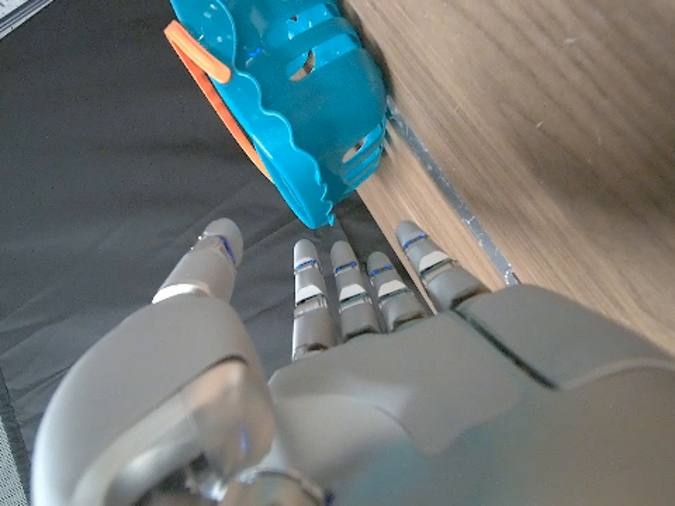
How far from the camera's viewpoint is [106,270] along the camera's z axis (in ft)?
1.89

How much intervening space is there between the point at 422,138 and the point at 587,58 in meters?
0.13

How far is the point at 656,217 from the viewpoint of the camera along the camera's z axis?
0.11 m

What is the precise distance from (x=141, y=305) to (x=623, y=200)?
0.66 metres

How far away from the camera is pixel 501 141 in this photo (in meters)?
0.16

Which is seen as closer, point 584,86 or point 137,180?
point 584,86

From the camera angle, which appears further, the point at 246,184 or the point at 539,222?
the point at 246,184

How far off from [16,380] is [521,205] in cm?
89.1

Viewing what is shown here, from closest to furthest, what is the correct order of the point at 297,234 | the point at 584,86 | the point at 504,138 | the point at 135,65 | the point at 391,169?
the point at 584,86 → the point at 504,138 → the point at 391,169 → the point at 297,234 → the point at 135,65

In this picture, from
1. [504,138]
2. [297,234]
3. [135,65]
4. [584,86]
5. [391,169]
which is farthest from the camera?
[135,65]

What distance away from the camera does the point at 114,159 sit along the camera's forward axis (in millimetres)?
601

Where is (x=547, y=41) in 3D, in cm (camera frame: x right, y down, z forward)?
(6.9, -6.4, 11.4)

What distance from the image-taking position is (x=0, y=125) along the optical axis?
2.093 ft

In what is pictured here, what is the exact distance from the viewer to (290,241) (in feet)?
1.79

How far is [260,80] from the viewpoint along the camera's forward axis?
0.641 feet

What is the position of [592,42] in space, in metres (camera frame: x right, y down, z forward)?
(0.074, -0.057, 0.102)

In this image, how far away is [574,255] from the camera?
15.6 cm

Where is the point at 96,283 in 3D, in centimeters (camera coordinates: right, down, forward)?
(-48.2, 5.5, 57.5)

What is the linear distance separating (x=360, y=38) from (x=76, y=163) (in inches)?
26.71

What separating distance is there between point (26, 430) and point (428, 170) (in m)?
0.85

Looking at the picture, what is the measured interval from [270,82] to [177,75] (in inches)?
21.79

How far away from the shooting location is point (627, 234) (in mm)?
125

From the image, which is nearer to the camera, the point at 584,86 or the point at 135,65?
the point at 584,86
